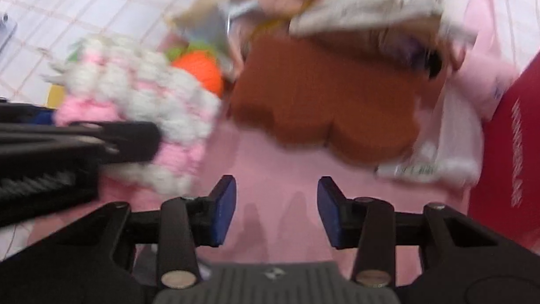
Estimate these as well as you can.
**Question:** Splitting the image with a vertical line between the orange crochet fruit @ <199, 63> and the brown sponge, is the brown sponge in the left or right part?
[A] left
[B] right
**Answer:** [B]

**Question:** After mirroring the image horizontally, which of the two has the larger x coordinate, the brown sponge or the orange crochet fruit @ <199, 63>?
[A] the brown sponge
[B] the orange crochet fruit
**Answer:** [B]

